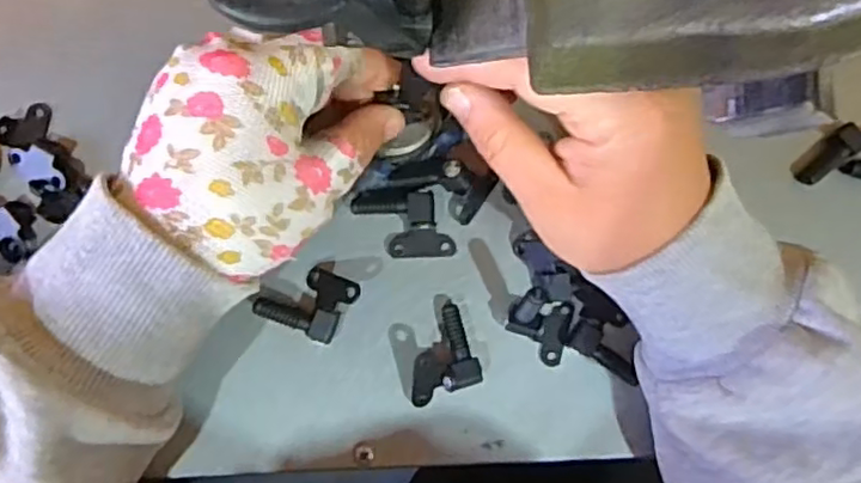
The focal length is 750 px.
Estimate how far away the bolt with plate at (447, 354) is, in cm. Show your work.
Edge pixels: (447, 299), (448, 391)
Real size ~ 4.0 cm
Apparent size = sqrt((448 - 447)**2 + (391 - 299)**2) = 92 px
Depth = focal length * real size / apparent size = 750 * 4.0 / 92 = 32.6 cm
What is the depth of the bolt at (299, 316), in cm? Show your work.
Edge pixels: (255, 298), (334, 335)
Real size ~ 3.7 cm
Apparent size = sqrt((334 - 255)**2 + (335 - 298)**2) = 87 px
Depth = focal length * real size / apparent size = 750 * 3.7 / 87 = 31.9 cm
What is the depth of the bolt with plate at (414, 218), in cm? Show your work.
Edge pixels: (350, 203), (456, 252)
Real size ~ 5.1 cm
Apparent size = sqrt((456 - 350)**2 + (252 - 203)**2) = 117 px
Depth = focal length * real size / apparent size = 750 * 5.1 / 117 = 32.7 cm
